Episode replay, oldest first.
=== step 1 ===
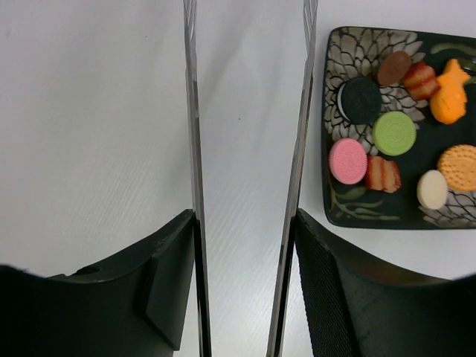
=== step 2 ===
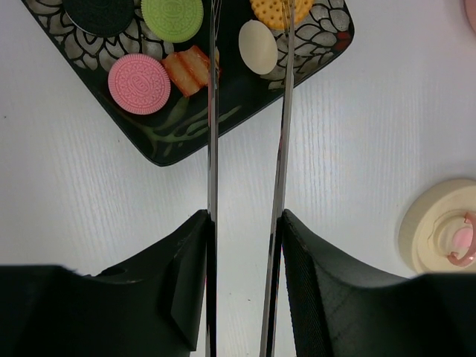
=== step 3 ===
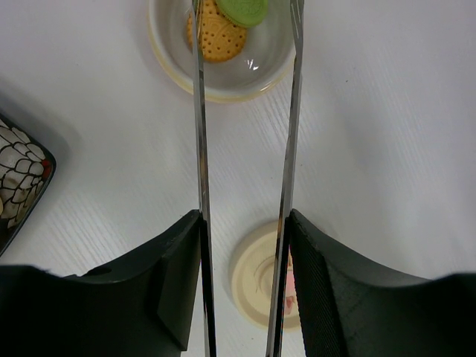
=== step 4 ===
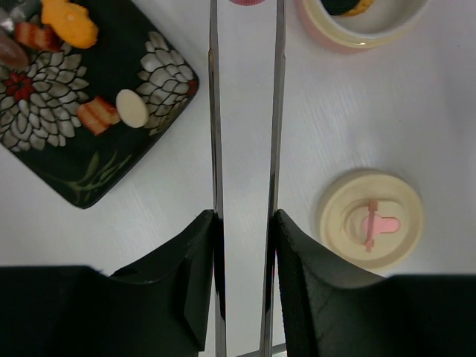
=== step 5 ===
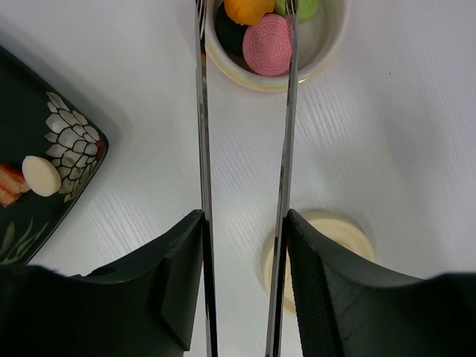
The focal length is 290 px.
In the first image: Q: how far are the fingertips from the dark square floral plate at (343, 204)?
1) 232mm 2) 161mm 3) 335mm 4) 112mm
2) 161mm
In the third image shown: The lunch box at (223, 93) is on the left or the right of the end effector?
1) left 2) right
1) left
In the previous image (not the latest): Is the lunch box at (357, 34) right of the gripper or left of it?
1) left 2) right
2) right
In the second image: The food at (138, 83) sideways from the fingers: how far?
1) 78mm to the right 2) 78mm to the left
2) 78mm to the left
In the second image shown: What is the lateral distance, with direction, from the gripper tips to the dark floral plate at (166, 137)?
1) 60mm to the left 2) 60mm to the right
1) 60mm to the left
